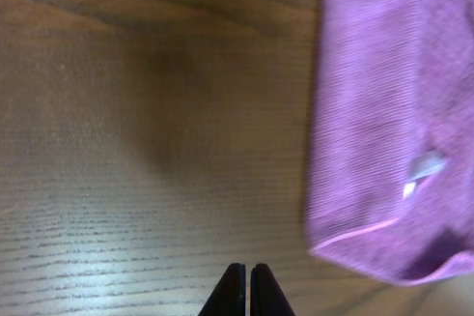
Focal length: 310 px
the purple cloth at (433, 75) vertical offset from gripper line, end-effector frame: up: 3 cm
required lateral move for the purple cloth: right
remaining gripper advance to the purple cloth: 17 cm
